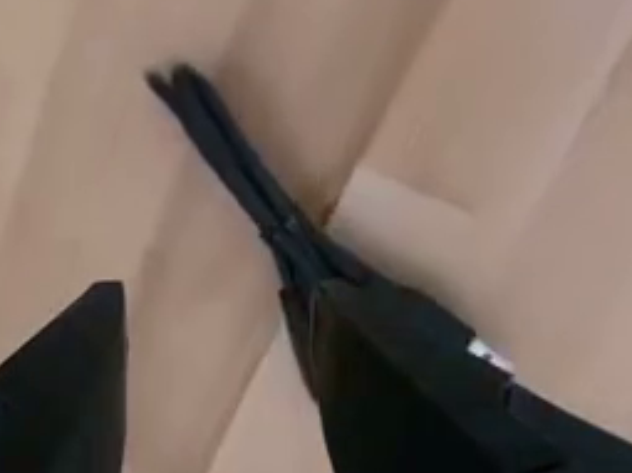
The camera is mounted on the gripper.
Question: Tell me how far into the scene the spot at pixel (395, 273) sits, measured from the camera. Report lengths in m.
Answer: about 0.232 metres

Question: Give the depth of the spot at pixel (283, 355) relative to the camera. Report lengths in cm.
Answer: about 24.4 centimetres

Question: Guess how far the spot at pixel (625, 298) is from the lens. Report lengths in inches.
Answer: about 9.0 inches

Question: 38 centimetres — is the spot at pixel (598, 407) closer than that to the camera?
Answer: yes

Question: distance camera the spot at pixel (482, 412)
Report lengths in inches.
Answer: about 2.9 inches

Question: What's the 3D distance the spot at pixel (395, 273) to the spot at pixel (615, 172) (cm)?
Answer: about 6.1 centimetres

